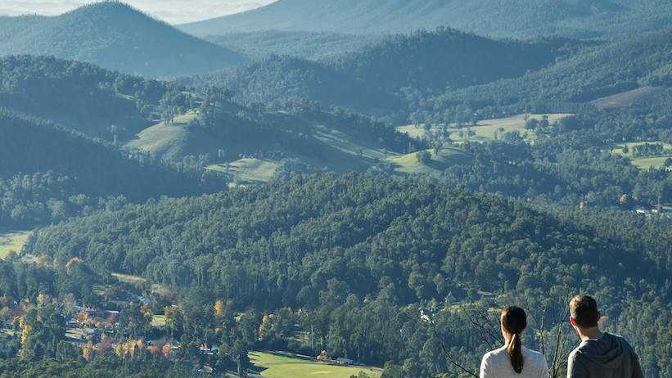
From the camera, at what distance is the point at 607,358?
7.77 m

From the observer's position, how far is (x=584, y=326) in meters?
7.87

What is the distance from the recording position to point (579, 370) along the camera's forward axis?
777 centimetres

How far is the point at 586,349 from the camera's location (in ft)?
25.5

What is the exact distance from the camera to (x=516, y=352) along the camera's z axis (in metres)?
8.02

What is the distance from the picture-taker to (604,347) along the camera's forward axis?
777 centimetres
